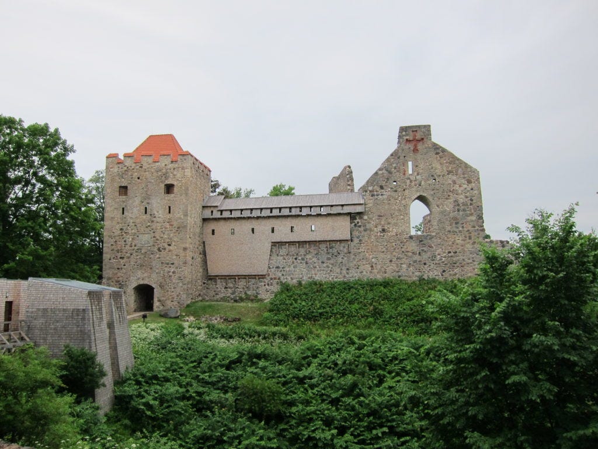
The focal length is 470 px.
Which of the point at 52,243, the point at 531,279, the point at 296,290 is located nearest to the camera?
the point at 531,279

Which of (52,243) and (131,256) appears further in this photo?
(131,256)

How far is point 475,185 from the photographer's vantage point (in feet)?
84.4

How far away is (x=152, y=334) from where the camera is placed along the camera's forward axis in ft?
61.8

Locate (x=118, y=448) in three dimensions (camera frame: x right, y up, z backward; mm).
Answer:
(-4125, -5112, -10695)

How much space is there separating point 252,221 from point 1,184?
12088 mm

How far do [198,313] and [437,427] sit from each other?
15.6 metres

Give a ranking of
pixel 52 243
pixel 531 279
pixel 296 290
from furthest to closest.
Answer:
pixel 296 290 > pixel 52 243 > pixel 531 279

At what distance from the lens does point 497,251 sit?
10039 mm

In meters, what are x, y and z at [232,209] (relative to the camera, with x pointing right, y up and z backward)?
(-3.78, 0.88, -26.70)

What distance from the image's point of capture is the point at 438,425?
9984 millimetres

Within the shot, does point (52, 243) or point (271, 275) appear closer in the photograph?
point (52, 243)

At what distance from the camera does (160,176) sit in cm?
2534

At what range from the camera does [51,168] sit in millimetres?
21250

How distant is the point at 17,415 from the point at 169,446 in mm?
3821

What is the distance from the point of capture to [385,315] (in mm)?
21375

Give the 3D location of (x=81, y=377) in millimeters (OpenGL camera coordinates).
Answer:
(-5723, -4018, -12328)

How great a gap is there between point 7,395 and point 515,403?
33.5 ft

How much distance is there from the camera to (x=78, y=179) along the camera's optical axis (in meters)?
22.0

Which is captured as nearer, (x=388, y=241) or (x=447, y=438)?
(x=447, y=438)

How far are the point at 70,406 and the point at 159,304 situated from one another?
41.0 feet

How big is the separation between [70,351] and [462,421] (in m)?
9.96

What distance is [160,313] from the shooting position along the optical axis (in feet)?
77.2
